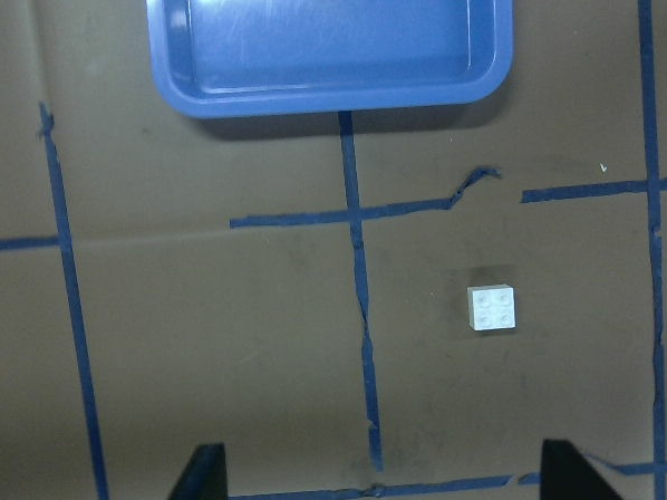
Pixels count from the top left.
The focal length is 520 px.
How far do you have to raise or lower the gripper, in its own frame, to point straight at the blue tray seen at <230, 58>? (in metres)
up: 0.194 metres
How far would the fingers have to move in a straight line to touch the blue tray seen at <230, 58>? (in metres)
0.349 metres
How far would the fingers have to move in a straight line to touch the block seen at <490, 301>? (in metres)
0.268 metres
